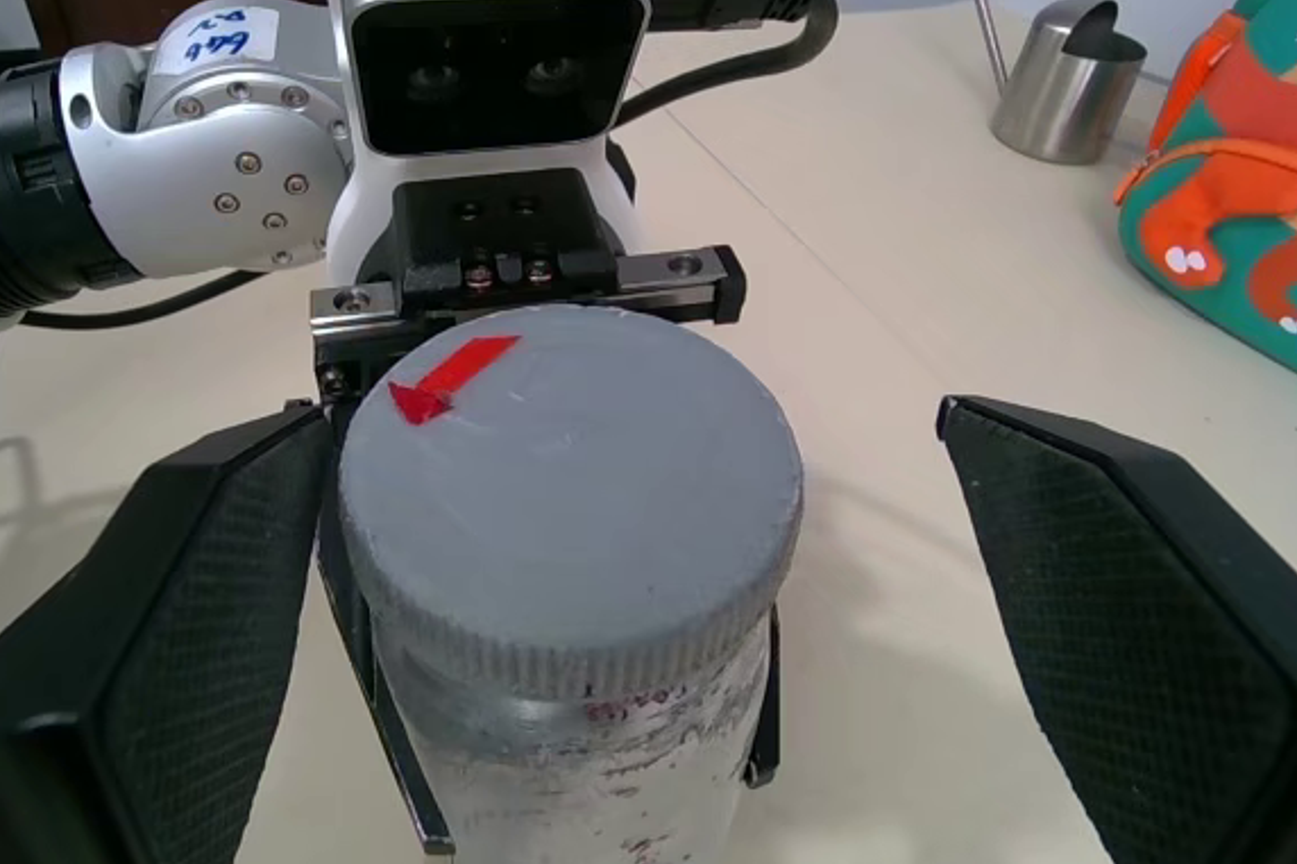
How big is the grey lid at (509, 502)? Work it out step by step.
Real size: about 4.3 cm
Edge pixels: (343, 502), (801, 502)
Size in the image = 801 - 343 = 458 px
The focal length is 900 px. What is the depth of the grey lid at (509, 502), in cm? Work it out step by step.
Depth = focal length * real size / size in the image = 900 * 4.3 / 458 = 8.4 cm
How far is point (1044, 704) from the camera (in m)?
0.083
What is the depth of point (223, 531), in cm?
7.3
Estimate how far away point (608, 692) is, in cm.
7.8
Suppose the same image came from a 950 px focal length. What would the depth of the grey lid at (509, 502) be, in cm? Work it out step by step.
Depth = focal length * real size / size in the image = 950 * 4.3 / 458 = 8.9 cm
